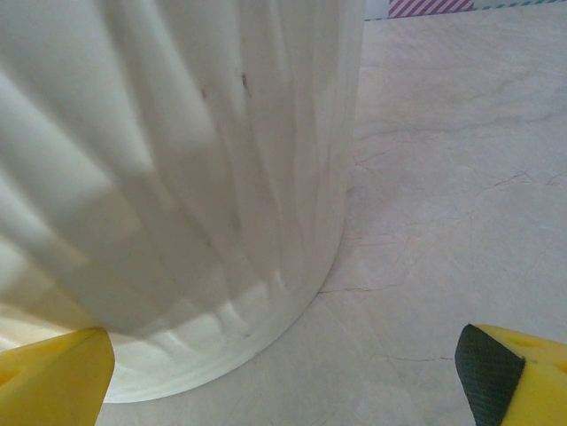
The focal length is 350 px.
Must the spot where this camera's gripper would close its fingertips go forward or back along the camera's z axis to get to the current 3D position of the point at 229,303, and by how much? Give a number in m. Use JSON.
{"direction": "forward", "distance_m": 0.025}

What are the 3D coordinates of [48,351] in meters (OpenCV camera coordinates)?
(-0.051, 0.030, 0.076)

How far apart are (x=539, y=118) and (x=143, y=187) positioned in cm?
27.1

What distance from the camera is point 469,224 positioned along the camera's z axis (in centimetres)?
19.0

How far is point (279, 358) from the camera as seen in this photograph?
0.158m

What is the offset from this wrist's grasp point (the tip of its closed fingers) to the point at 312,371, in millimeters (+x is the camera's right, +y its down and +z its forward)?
(13, 34, 60)

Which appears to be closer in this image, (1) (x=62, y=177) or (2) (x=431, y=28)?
(1) (x=62, y=177)

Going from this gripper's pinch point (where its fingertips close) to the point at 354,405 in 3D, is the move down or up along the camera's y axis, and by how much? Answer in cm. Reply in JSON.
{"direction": "down", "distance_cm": 4.3}

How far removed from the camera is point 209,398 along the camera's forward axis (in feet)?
0.496

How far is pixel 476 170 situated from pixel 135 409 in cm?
22.6

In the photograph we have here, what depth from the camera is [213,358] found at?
14.0 cm

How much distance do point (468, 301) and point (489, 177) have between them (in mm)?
88

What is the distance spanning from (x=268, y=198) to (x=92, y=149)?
0.049 meters

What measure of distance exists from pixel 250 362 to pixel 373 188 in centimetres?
12.4

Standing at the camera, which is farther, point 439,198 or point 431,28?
point 431,28

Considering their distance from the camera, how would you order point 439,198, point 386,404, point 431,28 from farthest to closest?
1. point 431,28
2. point 439,198
3. point 386,404

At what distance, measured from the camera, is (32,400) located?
65 mm

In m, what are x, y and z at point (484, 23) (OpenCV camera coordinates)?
(0.196, -0.183, 0.331)

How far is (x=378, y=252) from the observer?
0.187 m

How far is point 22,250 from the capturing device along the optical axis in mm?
68

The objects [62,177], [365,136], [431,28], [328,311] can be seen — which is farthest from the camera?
[431,28]

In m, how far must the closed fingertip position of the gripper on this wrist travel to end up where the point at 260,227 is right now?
0.034

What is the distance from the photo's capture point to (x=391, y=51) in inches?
12.66

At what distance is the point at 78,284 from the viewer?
80 millimetres

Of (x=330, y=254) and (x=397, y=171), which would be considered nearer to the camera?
(x=330, y=254)

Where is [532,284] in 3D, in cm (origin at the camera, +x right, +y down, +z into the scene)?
(12.0, 3.3, 16.4)

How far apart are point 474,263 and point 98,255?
0.561ft
